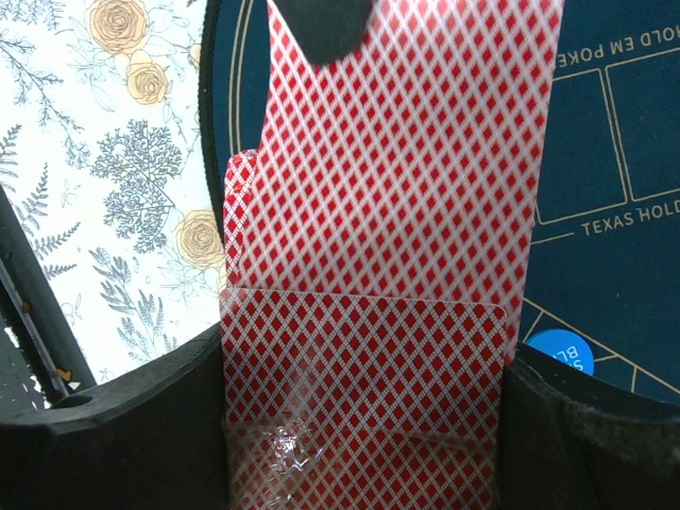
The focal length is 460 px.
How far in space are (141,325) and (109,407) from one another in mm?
260

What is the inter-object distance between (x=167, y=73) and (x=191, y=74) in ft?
0.052

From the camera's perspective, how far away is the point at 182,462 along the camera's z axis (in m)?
0.084

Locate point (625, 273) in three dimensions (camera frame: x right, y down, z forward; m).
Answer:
(0.189, 0.012, 0.295)

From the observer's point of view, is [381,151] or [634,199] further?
[634,199]

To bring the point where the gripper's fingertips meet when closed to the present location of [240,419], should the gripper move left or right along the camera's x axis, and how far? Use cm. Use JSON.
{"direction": "left", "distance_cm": 2.8}

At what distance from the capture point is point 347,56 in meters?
0.096

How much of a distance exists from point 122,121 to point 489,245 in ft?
0.929

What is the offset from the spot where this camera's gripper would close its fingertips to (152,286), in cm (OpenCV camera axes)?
(-12.9, 0.1, 16.0)

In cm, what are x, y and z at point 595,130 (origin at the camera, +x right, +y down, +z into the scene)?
(16.5, -8.1, 29.0)

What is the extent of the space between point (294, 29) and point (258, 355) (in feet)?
0.233

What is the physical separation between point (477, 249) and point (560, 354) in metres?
0.243

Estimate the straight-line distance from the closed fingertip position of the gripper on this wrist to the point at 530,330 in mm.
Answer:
196

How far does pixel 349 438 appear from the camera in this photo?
0.101m

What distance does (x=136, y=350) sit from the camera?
12.31 inches

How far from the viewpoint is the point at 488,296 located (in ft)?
0.306

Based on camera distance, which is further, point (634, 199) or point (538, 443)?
point (634, 199)

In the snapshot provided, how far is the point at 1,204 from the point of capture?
0.309 m

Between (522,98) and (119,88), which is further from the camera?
(119,88)

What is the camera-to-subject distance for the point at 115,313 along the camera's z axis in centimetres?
31.1

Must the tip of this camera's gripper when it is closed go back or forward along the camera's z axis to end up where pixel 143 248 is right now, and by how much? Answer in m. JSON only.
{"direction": "forward", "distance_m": 0.158}

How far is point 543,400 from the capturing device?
7.4 centimetres

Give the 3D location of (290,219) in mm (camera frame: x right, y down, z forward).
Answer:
(-11, -8, 100)

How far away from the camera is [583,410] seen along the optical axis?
63 millimetres

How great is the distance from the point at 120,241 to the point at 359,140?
0.848 ft
